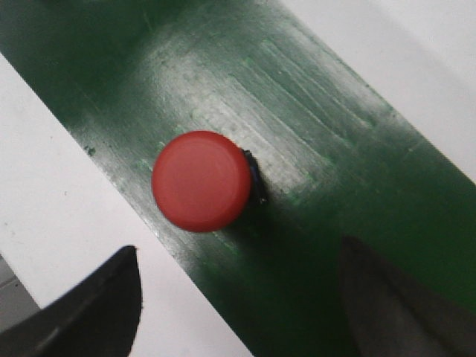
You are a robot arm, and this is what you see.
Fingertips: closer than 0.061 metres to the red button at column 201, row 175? Yes.
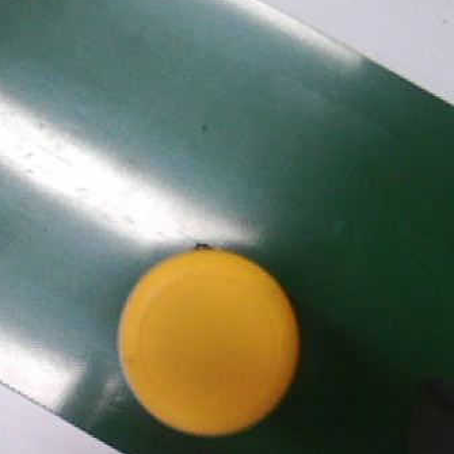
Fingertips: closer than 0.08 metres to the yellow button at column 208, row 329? Yes.
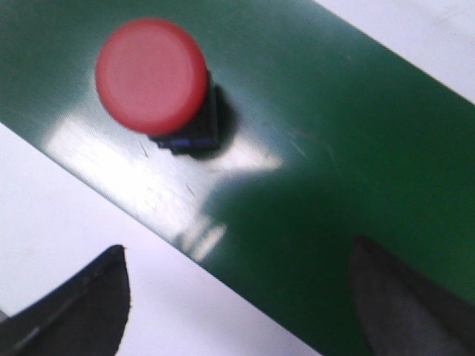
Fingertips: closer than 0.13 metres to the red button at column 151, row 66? Yes.
